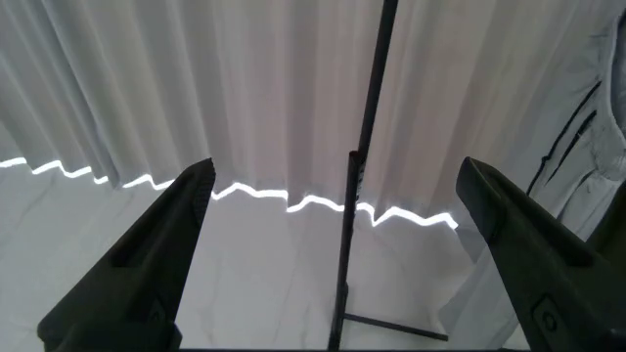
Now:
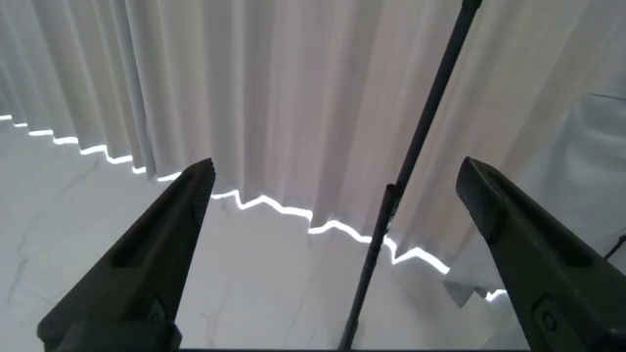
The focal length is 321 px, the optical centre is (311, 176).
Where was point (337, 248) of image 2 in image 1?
[317, 222]
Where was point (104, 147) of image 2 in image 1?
[57, 162]
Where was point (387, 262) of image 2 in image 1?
[367, 226]
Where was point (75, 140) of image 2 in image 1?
[23, 160]
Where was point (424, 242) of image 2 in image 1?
[399, 200]
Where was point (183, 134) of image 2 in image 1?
[140, 135]
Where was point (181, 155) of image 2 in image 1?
[143, 158]
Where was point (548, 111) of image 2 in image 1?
[494, 56]
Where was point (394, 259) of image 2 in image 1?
[374, 222]
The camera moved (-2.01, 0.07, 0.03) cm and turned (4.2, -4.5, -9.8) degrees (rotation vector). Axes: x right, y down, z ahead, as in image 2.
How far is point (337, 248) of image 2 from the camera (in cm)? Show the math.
Match in image 1: (317, 222)
Lens distortion: small
With the camera's turn undone = (317, 222) rotated by (-4.2, 4.5, 9.8) degrees = (332, 249)
Shift in x = 332 - 337 = -5 px, too small to triangulate
Estimated depth ≈ 145.9 cm
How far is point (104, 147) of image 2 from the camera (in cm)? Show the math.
Match in image 1: (57, 162)
Lens distortion: small
With the camera's turn undone = (57, 162) rotated by (-4.2, 4.5, 9.8) degrees = (100, 147)
Shift in x = 100 - 104 = -4 px, too small to triangulate
Estimated depth ≈ 178.3 cm
